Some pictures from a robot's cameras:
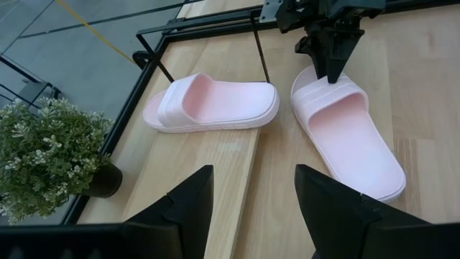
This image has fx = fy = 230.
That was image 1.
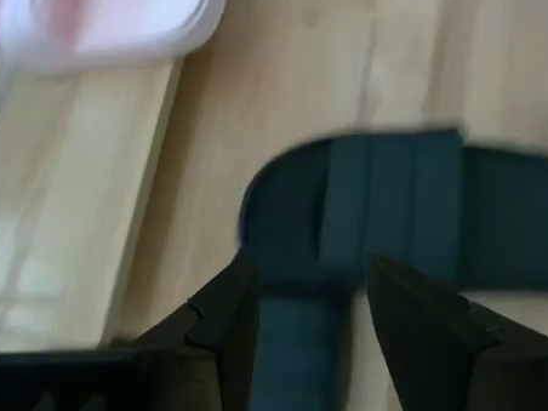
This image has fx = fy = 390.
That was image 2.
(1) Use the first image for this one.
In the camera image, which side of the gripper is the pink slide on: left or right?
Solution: Right.
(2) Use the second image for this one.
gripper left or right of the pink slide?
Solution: Right.
